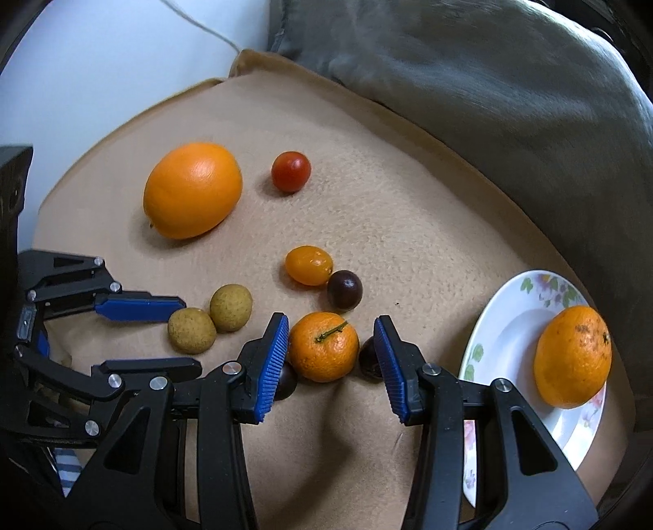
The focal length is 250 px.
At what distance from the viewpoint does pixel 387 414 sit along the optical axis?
11.9 centimetres

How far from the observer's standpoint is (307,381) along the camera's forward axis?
127mm

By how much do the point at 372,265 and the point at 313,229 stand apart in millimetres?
47

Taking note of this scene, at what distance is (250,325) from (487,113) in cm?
22.2

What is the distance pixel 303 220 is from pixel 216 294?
79 millimetres

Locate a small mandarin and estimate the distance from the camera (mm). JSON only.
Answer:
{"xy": [324, 347], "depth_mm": 112}

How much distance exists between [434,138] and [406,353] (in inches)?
7.85

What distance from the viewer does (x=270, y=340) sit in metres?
0.10

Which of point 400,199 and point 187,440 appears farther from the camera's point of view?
point 400,199

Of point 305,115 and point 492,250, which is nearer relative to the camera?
point 492,250

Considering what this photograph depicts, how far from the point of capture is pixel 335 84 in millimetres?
247

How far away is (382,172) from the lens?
0.20 meters

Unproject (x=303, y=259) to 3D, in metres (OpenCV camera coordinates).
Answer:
(-0.014, 0.001, 0.143)

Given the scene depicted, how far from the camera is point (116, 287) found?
11.0 centimetres

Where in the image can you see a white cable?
[203, 24]

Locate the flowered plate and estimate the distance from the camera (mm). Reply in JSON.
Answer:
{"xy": [502, 326], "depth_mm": 127}

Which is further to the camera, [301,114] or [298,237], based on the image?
[301,114]

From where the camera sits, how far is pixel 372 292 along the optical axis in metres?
0.15

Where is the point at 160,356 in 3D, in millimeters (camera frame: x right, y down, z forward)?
(-106, 62, 123)

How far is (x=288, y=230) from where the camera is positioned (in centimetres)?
17.2
